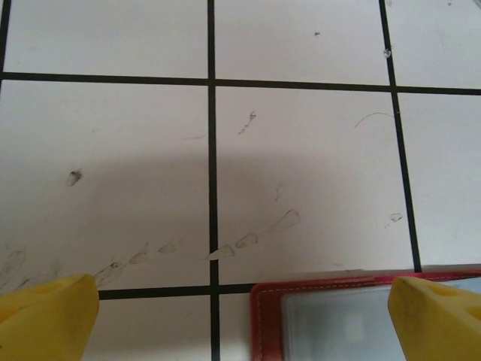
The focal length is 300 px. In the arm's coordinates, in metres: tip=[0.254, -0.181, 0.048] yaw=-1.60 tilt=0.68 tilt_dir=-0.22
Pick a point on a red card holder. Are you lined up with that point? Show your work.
Red card holder: at (266, 295)
Going straight down, the gripper lands at: (228, 276)
Error right in the picture ≈ 0.017 m
Error up in the picture ≈ -0.008 m
Picture right, in the arm's axes = (cos(yaw), sin(yaw)) = (cos(-1.60), sin(-1.60)) = (-0.029, -1.000)
Picture up, in the arm's axes = (-sin(yaw), cos(yaw)) = (1.000, -0.029)
Move = error right · picture right + error up · picture up = 0.017 · (-0.029, -1.000) + (-0.008) · (1.000, -0.029) = (-0.008, -0.017) m
Goal = tip + move = (0.254, -0.181) + (-0.008, -0.017) = (0.246, -0.198) m
Distance to move = √((-0.008)² + (-0.017)²) = 0.019 m
Lined up (within 0.02 m)? 0.019 < 0.02, so yes
